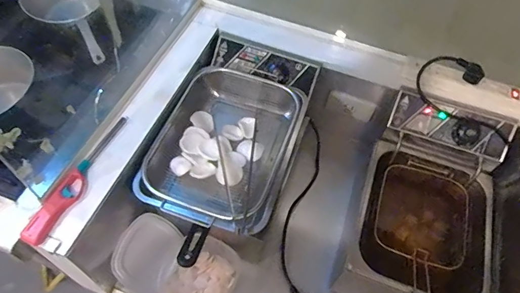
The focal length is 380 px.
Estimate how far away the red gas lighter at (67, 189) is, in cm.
67.7
